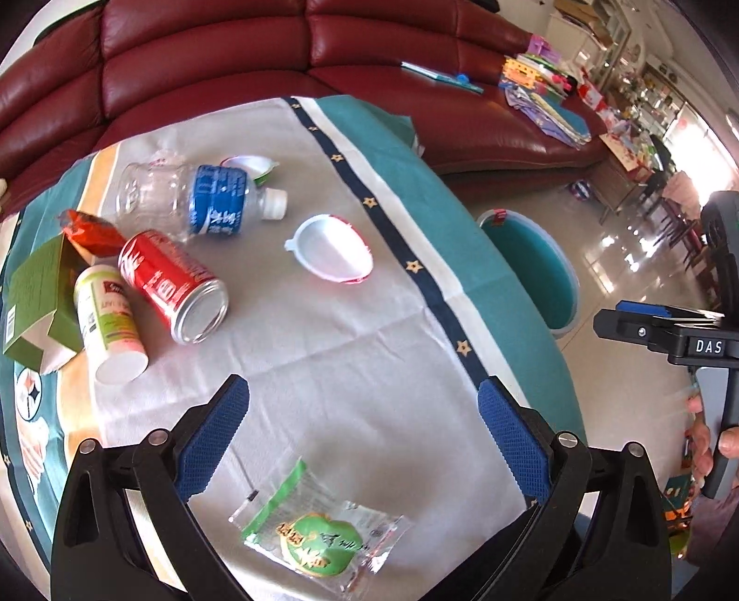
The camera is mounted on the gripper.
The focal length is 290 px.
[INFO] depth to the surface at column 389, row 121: 507 millimetres
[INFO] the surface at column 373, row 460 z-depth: 182 millimetres
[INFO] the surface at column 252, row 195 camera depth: 220 millimetres
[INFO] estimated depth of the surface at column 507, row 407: 84 millimetres
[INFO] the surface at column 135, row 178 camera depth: 157 millimetres
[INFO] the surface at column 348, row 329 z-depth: 226 millimetres
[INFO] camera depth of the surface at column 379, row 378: 212 millimetres
